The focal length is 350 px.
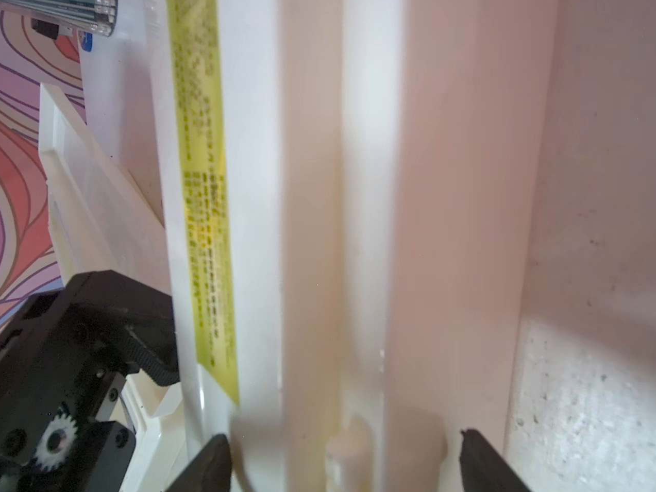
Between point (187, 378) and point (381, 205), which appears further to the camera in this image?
point (187, 378)

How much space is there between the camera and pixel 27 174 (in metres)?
0.584

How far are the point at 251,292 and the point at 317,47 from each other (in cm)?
4.8

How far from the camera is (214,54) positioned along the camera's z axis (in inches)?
2.93

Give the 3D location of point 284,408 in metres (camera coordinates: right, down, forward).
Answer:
(-0.010, 0.035, 0.080)

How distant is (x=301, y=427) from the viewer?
3.28 inches

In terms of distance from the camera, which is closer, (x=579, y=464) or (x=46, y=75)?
(x=579, y=464)

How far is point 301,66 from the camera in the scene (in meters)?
0.063

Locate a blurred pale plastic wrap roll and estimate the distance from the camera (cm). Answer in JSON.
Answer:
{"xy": [368, 212], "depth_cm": 6.7}

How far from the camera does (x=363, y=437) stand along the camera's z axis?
8.5 centimetres

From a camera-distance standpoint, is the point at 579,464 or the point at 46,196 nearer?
the point at 579,464

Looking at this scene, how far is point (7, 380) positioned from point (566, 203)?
8.16 inches

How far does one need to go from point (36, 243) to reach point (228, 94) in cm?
69.1

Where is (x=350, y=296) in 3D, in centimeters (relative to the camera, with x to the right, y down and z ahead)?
(0.5, 1.0, 7.5)

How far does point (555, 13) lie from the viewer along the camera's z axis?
108mm

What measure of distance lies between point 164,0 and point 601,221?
0.453ft

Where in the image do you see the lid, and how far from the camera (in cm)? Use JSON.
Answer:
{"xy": [246, 212], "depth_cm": 7.5}

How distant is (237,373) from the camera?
90 mm

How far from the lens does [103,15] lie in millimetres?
414
